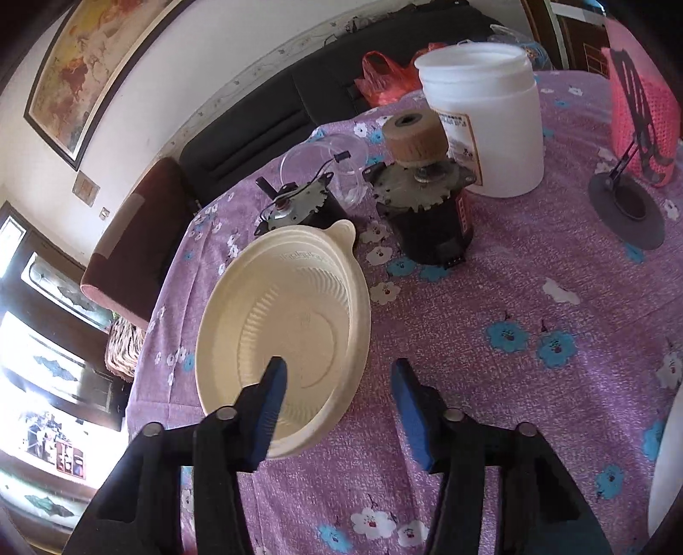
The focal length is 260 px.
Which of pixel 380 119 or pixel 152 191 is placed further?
pixel 152 191

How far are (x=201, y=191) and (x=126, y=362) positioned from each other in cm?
150.4

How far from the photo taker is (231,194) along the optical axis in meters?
0.436

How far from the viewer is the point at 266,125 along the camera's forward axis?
1.022m

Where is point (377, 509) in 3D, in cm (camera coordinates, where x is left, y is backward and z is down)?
(-2.3, -10.9, 12.1)

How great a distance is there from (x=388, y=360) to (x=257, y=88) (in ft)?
4.610

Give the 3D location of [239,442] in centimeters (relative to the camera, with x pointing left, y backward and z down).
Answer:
(3.0, -6.9, 4.6)

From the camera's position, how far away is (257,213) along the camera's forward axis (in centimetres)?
34.2

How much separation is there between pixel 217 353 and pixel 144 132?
1.848 metres

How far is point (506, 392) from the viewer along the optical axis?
0.108m

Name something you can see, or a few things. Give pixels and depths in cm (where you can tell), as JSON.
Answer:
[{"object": "cream ribbed bowl", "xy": [299, 316], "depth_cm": 19.6}, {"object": "black stand", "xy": [628, 201]}, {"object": "white jar", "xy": [483, 120], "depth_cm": 11.2}, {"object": "purple flowered tablecloth", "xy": [512, 363], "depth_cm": 11.3}, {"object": "clear lid", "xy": [340, 167]}]

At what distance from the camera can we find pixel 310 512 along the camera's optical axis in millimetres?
125

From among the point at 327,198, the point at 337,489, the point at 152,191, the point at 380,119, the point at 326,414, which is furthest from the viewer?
the point at 152,191

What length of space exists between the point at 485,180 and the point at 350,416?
0.183 meters

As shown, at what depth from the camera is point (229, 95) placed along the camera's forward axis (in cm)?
104.2

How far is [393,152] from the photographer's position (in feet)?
0.408

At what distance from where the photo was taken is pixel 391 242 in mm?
197

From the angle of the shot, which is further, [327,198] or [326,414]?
[327,198]
